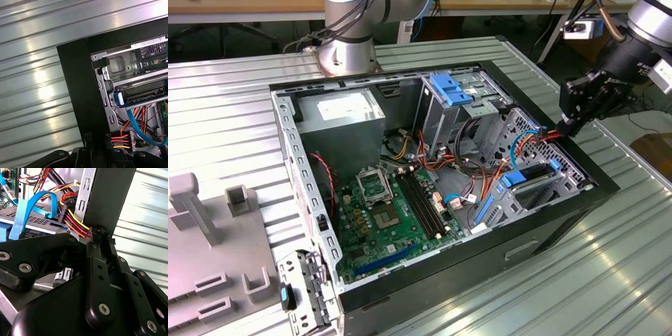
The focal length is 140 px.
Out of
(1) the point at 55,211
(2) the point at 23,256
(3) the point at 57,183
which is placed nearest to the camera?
(2) the point at 23,256

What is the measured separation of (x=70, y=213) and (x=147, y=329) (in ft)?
0.42

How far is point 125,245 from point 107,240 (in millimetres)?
218

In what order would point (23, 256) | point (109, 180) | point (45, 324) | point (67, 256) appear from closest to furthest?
point (45, 324) → point (23, 256) → point (67, 256) → point (109, 180)

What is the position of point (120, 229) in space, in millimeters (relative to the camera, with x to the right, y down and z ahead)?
(86, -53, 337)

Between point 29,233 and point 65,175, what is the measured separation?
16.4 centimetres

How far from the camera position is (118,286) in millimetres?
95

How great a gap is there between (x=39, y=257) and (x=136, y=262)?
336mm

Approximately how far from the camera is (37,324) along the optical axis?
0.177ft

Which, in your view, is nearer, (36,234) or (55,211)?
(36,234)

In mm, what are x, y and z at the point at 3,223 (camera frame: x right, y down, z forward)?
(-108, -38, 192)

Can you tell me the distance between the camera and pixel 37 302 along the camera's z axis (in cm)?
6.2

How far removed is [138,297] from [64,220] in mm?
116

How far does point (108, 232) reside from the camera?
0.16m

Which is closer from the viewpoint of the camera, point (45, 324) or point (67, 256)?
point (45, 324)

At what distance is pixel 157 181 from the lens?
283 millimetres

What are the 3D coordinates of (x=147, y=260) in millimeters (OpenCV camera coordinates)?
(169, 24, 371)

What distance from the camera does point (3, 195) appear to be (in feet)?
0.99

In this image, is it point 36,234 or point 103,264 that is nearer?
point 103,264

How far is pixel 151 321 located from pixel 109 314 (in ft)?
0.07

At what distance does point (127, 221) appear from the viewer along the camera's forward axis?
0.33 m

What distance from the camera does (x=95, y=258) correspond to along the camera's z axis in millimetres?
99

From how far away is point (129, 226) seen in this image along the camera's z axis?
33.2cm
